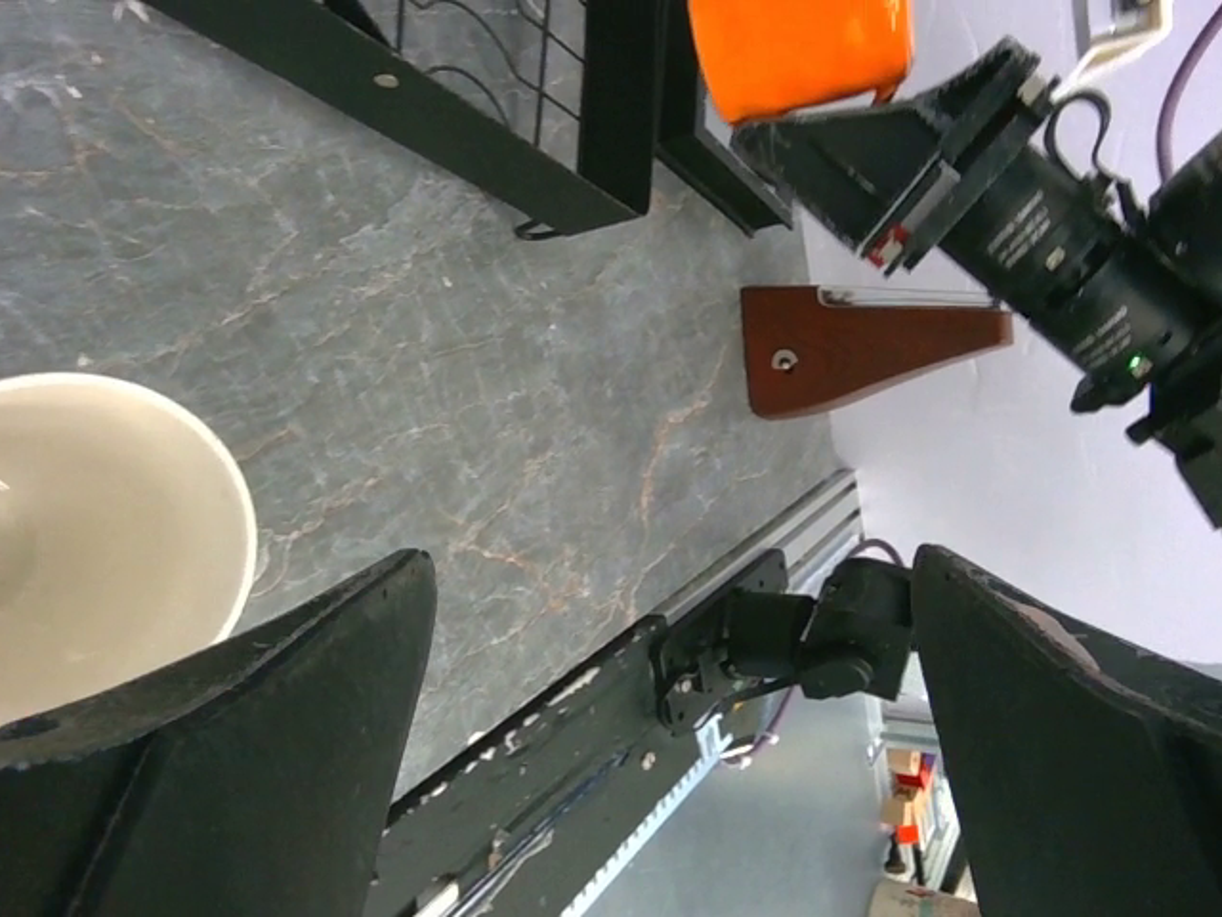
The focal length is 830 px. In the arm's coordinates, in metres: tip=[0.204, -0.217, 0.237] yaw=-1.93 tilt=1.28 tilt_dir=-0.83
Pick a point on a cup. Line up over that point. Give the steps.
Cup: pixel (56, 514)
Where the gripper would land: (99, 570)
Error right in the image ≈ -0.022 m
Error up in the image ≈ 0.016 m
Image right, in the arm's axes = (cos(yaw), sin(yaw)) = (cos(-1.93), sin(-1.93)) = (-0.352, -0.936)
Image up, in the arm's axes = (-sin(yaw), cos(yaw)) = (0.936, -0.352)
Move = error right · image right + error up · image up = -0.022 · (-0.352, -0.936) + 0.016 · (0.936, -0.352) = (0.023, 0.015) m
Target = tip + move = (0.204, -0.217) + (0.023, 0.015) = (0.227, -0.202) m
Length of the move = √(0.023² + 0.015²) = 0.027 m
Lined up before moving (within 0.02 m)? 0.027 ≥ 0.02, so no
